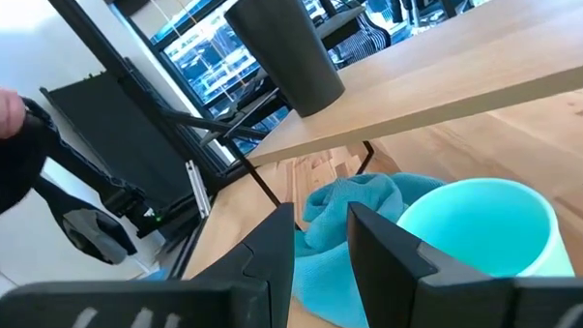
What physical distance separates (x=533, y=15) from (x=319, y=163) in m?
0.431

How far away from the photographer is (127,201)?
34.97 inches

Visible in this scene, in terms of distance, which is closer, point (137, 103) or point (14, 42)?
point (137, 103)

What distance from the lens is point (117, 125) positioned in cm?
284.2

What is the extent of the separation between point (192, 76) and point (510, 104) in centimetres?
369.3

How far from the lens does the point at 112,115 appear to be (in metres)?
2.828

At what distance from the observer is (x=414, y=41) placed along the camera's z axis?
1.148 feet

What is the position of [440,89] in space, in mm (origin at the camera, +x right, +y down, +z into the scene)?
(102, -51, 213)

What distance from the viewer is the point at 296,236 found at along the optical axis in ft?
1.288

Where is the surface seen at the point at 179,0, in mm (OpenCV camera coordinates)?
(-1163, -1696, 3218)

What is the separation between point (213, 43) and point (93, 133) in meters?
1.513

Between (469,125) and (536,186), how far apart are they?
0.157 m

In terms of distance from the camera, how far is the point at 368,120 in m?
0.241

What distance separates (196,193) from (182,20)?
3103mm

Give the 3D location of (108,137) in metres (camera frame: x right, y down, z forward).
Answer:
(-1.657, -0.237, 2.832)

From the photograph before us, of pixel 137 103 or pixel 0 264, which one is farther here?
pixel 0 264

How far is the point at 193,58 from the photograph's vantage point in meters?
3.444

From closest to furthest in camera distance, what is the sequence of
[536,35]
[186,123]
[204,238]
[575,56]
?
[575,56], [536,35], [204,238], [186,123]

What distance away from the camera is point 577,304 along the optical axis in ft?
0.113

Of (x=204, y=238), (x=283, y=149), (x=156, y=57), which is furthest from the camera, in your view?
(x=156, y=57)

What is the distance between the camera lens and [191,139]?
814 mm

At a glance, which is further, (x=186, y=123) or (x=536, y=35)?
(x=186, y=123)

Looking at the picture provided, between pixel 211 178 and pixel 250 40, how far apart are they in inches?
22.49
